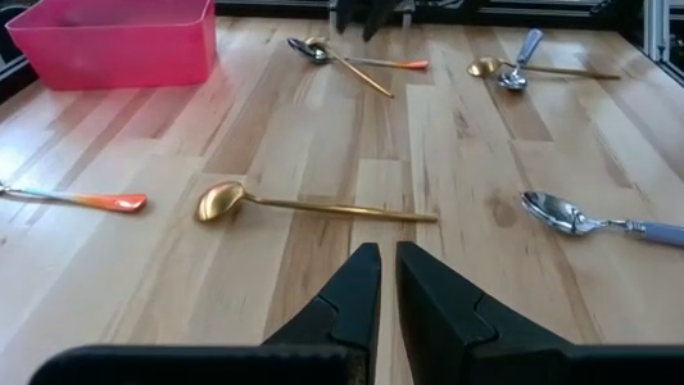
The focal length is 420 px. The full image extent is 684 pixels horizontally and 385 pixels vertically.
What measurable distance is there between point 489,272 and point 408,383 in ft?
0.299

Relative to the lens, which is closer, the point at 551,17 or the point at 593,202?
the point at 593,202

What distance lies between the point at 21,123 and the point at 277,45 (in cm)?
29.3

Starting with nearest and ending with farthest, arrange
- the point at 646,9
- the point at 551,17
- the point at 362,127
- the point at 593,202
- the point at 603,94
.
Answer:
the point at 593,202 < the point at 362,127 < the point at 603,94 < the point at 646,9 < the point at 551,17

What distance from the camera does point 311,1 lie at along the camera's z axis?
0.623 m

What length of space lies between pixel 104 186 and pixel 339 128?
20.0cm

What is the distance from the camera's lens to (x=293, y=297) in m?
0.248

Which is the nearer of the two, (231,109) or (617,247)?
(617,247)

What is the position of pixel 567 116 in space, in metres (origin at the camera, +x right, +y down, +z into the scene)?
(0.226, -0.076, 0.407)

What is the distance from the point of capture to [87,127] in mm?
393

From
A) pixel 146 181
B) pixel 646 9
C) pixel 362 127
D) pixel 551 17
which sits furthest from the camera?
pixel 551 17

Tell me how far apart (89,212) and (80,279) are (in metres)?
0.064

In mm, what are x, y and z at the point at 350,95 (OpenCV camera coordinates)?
(10, -103, 440)

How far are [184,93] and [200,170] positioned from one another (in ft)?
0.477

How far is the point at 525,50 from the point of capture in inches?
19.47

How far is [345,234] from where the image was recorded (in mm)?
286

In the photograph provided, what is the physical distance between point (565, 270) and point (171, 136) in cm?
33.5

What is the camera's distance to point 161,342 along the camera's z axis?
0.226 metres

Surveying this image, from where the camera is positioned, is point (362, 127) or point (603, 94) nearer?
point (362, 127)

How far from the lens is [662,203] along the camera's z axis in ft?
1.009

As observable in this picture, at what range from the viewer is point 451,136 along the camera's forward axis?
379mm

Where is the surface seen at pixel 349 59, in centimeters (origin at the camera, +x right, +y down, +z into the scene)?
(1.0, -16.3, 51.0)

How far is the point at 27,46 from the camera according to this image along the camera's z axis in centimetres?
41.7
